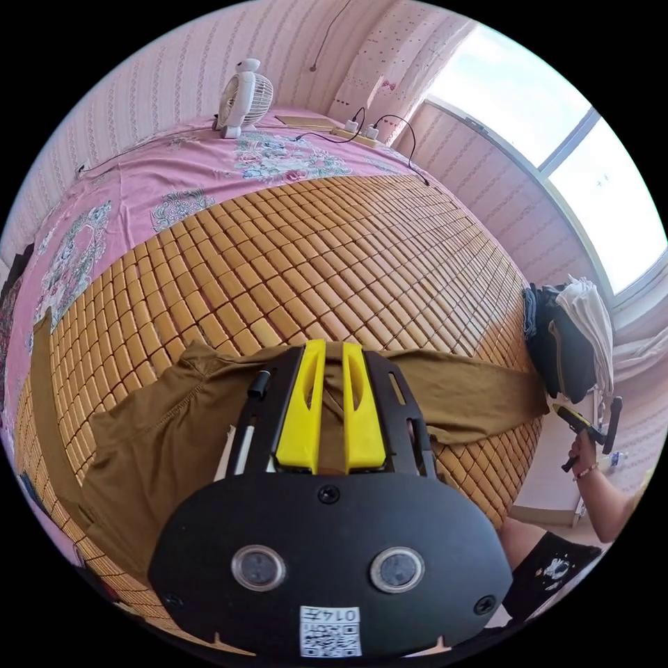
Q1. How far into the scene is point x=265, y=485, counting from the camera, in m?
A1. 0.047

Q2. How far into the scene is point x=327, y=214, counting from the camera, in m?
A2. 0.333

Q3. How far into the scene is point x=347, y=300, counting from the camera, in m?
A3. 0.279

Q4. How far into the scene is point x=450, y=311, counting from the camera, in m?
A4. 0.340

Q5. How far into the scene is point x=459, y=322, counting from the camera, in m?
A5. 0.339

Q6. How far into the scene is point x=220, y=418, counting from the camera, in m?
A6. 0.168

